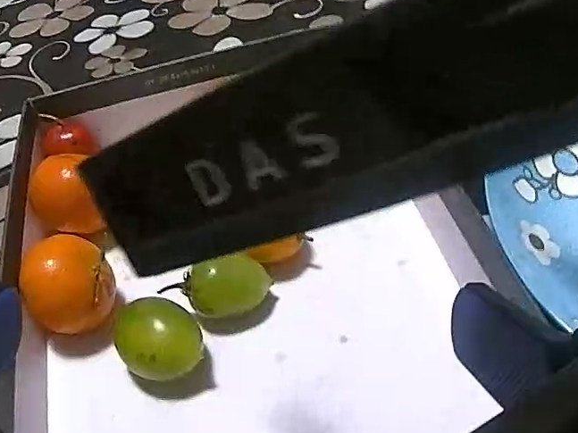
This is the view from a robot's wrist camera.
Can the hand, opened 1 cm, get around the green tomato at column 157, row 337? no
